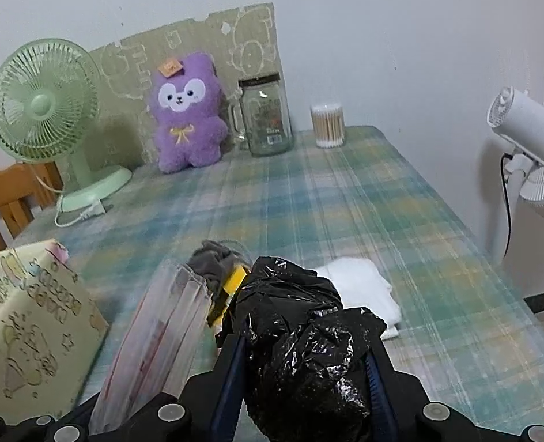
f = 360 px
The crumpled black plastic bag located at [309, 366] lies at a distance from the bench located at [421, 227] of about eleven inches.
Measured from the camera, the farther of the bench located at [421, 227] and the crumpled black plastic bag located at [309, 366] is the bench.
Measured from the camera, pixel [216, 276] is ten inches away.
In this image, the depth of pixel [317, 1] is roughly twenty-three inches.
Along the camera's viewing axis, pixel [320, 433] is four inches out.
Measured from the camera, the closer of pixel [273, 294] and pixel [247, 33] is pixel [273, 294].
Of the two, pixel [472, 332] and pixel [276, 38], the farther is pixel [276, 38].
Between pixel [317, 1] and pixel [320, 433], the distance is twenty-eight inches.
